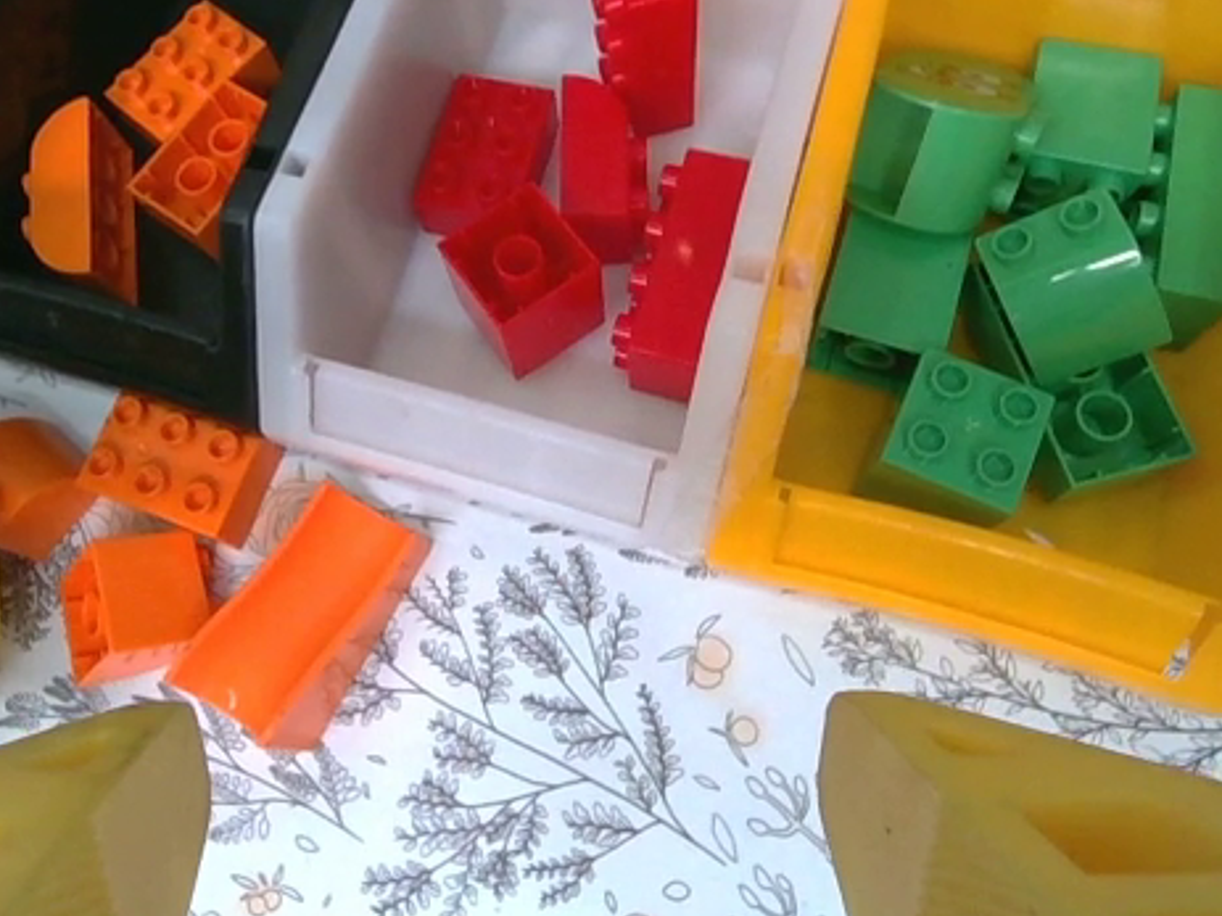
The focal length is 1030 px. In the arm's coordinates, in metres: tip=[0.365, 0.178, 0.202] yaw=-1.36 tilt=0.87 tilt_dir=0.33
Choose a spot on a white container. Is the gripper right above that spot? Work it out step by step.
White container: pixel (378, 378)
Spot straight below the gripper: (618, 791)
Error right in the picture ≈ -0.052 m
Error up in the picture ≈ 0.098 m
Picture right, in the arm's axes = (cos(yaw), sin(yaw)) = (cos(-1.36), sin(-1.36)) = (0.209, -0.978)
Picture up, in the arm's axes = (-sin(yaw), cos(yaw)) = (0.978, 0.209)
Move = error right × picture right + error up × picture up = -0.052 × (0.209, -0.978) + 0.098 × (0.978, 0.209) = (0.085, 0.071) m
New position = tip + move = (0.365, 0.178) + (0.085, 0.071) = (0.450, 0.249) m
Distance to move = √(0.085² + 0.071²) = 0.111 m
Lined up (within 0.02 m)? 0.111 ≥ 0.02, so no
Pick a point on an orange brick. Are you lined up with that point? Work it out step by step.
Orange brick: pixel (191, 471)
Spot straight below the gripper: (618, 791)
Error right in the picture ≈ -0.113 m
Error up in the picture ≈ 0.085 m
Picture right, in the arm's axes = (cos(yaw), sin(yaw)) = (cos(-1.36), sin(-1.36)) = (0.209, -0.978)
Picture up, in the arm's axes = (-sin(yaw), cos(yaw)) = (0.978, 0.209)
Move = error right × picture right + error up × picture up = -0.113 × (0.209, -0.978) + 0.085 × (0.978, 0.209) = (0.060, 0.128) m
New position = tip + move = (0.365, 0.178) + (0.060, 0.128) = (0.425, 0.306) m
Distance to move = √(0.060² + 0.128²) = 0.141 m
Lined up (within 0.02 m)? 0.141 ≥ 0.02, so no
